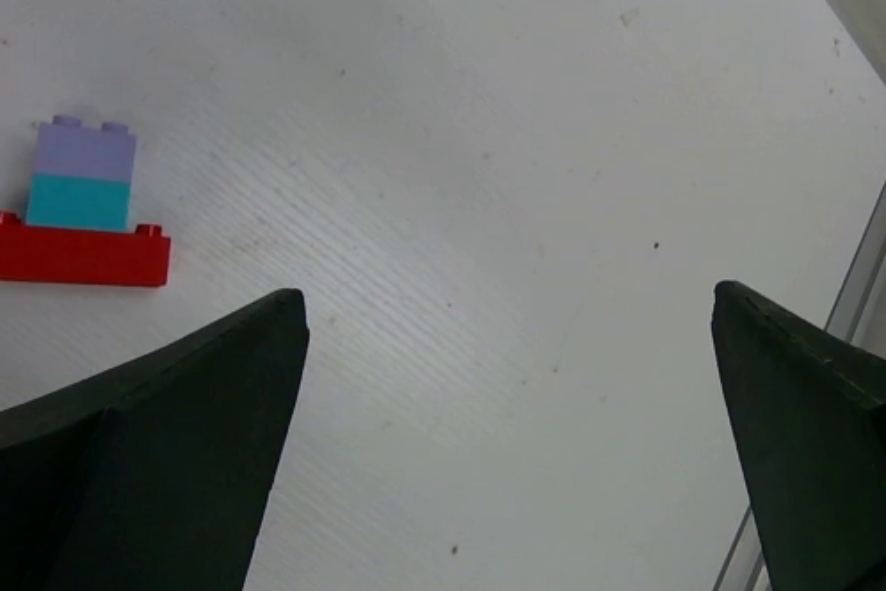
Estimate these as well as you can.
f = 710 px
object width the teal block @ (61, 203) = 2 centimeters
